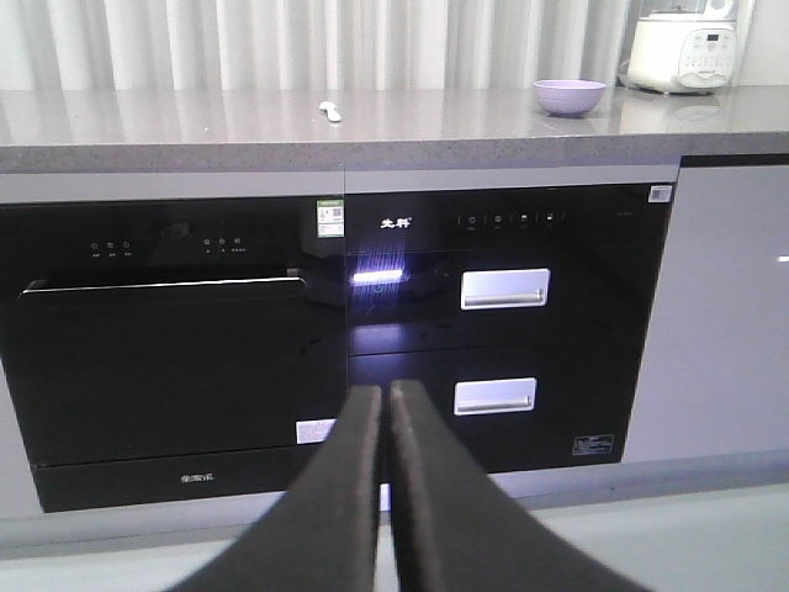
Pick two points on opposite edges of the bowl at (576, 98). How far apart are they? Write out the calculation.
Real span: about 11.4 cm
Opposite edges: (536, 98), (599, 98)
Span in pixels = 599 - 536 = 63 px
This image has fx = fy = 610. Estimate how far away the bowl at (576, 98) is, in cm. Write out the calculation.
Depth = focal length * real span / span in pixels = 610 * 11.4 / 63 = 110.4 cm
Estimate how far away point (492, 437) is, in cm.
124.6
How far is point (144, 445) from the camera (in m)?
1.136
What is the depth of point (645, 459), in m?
1.360
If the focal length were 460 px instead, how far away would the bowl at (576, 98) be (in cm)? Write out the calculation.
Depth = focal length * real span / span in pixels = 460 * 11.4 / 63 = 83.2 cm
